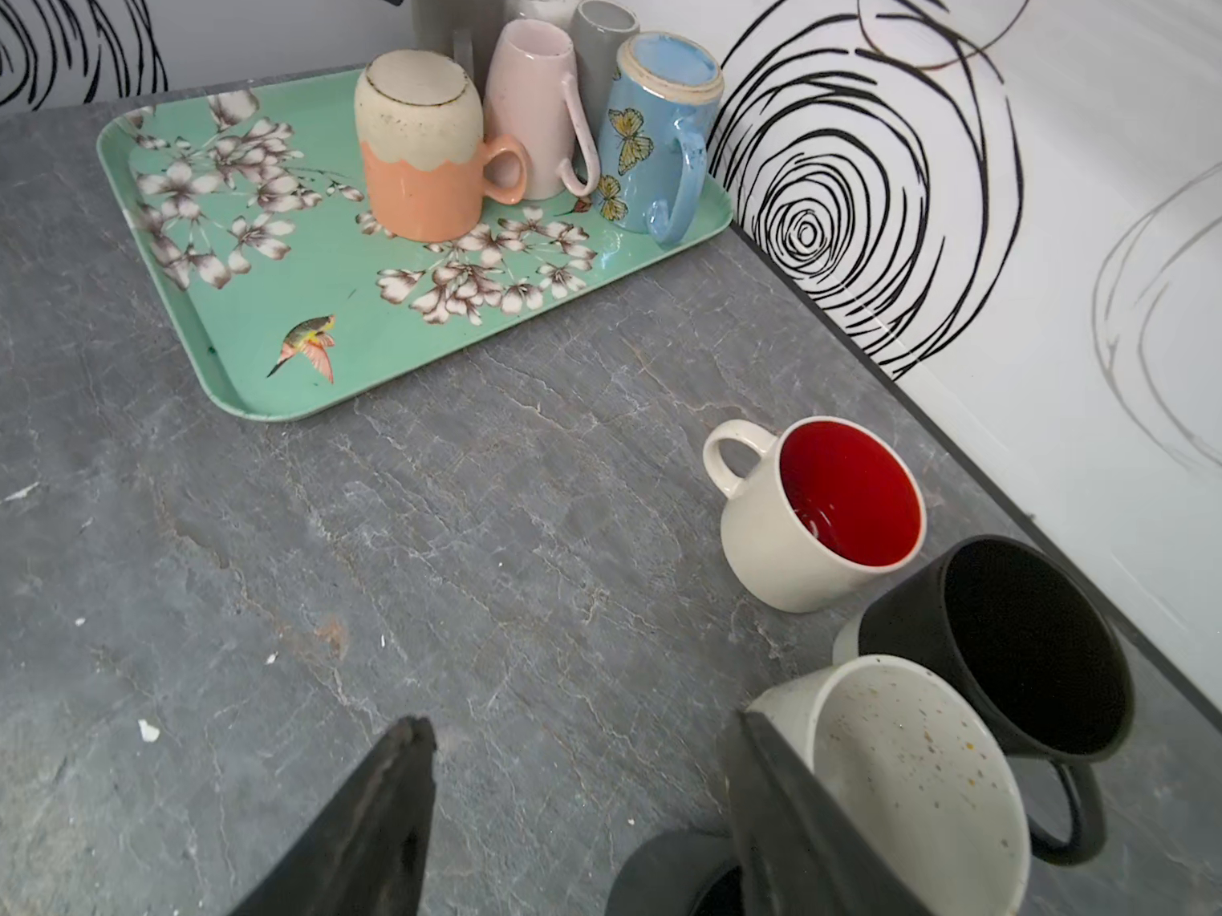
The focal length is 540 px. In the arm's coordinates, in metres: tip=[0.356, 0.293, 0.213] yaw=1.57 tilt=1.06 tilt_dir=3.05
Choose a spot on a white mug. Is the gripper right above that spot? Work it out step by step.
White mug: at (889, 738)
Going straight down, the gripper lands at: (510, 788)
Gap right in the image ≈ 0.180 m
Gap up in the image ≈ 0.017 m
Image right, in the arm's axes = (cos(yaw), sin(yaw)) = (cos(1.57), sin(1.57)) = (0.001, 1.000)
Image up, in the arm's axes = (-sin(yaw), cos(yaw)) = (-1.000, 0.001)
Move = gap right × image right + gap up × image up = 0.180 × (0.001, 1.000) + 0.017 × (-1.000, 0.001) = (-0.017, 0.180) m
Target = tip + move = (0.356, 0.293) + (-0.017, 0.180) = (0.339, 0.473) m
Length of the move = √((-0.017)² + 0.180²) = 0.181 m
Lined up (within 0.02 m)? 0.181 ≥ 0.02, so no
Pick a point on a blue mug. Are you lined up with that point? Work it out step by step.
Blue mug: at (664, 96)
Going straight down, the gripper lands at: (510, 788)
Gap right in the image ≈ 0.076 m
Gap up in the image ≈ 0.385 m
Image right, in the arm's axes = (cos(yaw), sin(yaw)) = (cos(1.57), sin(1.57)) = (0.001, 1.000)
Image up, in the arm's axes = (-sin(yaw), cos(yaw)) = (-1.000, 0.001)
Move = gap right × image right + gap up × image up = 0.076 × (0.001, 1.000) + 0.385 × (-1.000, 0.001) = (-0.385, 0.076) m
Target = tip + move = (0.356, 0.293) + (-0.385, 0.076) = (-0.029, 0.369) m
Length of the move = √((-0.385)² + 0.076²) = 0.392 m
Lined up (within 0.02 m)? 0.392 ≥ 0.02, so no
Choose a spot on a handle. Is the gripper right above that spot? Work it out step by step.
Handle: at (739, 430)
Going straight down, the gripper lands at: (510, 788)
Gap right in the image ≈ 0.117 m
Gap up in the image ≈ 0.162 m
Image right, in the arm's axes = (cos(yaw), sin(yaw)) = (cos(1.57), sin(1.57)) = (0.001, 1.000)
Image up, in the arm's axes = (-sin(yaw), cos(yaw)) = (-1.000, 0.001)
Move = gap right × image right + gap up × image up = 0.117 × (0.001, 1.000) + 0.162 × (-1.000, 0.001) = (-0.162, 0.117) m
Target = tip + move = (0.356, 0.293) + (-0.162, 0.117) = (0.194, 0.410) m
Length of the move = √((-0.162)² + 0.117²) = 0.200 m
Lined up (within 0.02 m)? 0.200 ≥ 0.02, so no
